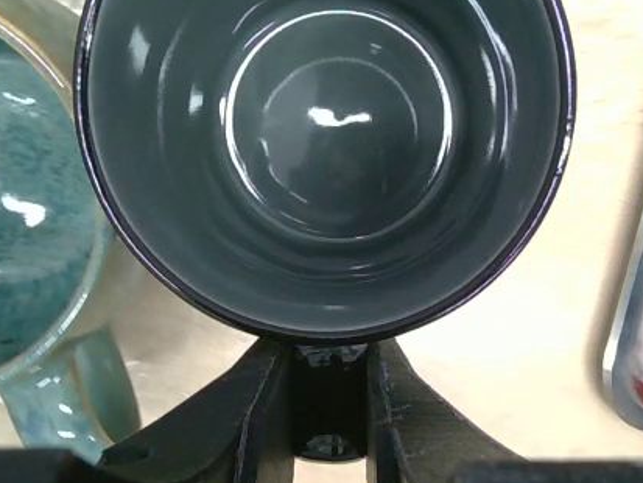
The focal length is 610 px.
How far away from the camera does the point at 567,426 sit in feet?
0.88

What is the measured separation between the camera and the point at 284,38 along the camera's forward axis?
0.464 ft

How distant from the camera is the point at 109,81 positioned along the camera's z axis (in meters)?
0.12

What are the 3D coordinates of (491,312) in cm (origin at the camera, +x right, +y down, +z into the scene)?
(7.1, 3.0, 25.0)

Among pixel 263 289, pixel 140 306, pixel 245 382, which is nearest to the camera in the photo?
pixel 245 382

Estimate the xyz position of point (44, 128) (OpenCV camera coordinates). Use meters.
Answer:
(-0.089, -0.036, 0.200)

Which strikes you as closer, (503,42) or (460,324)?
(503,42)

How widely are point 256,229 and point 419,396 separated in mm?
61

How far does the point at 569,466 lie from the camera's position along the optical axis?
0.107 feet

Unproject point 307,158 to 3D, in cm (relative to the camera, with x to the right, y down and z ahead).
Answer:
(-0.3, -2.0, 14.6)

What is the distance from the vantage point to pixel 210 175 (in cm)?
13.9

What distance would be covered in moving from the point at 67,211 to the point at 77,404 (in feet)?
0.23

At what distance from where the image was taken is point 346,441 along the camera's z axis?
12.6cm

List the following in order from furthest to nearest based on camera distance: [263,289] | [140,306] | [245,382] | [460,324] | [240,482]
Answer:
[460,324] > [140,306] > [263,289] > [245,382] > [240,482]

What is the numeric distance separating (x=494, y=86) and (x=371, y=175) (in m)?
0.04

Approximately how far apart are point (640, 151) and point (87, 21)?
223 millimetres

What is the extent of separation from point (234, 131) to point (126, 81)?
31 mm

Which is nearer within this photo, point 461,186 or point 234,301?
point 234,301

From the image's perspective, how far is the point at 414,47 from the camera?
0.14m

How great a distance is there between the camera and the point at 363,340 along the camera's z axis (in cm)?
11.7

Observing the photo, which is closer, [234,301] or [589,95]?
[234,301]

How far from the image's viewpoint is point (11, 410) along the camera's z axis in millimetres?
158
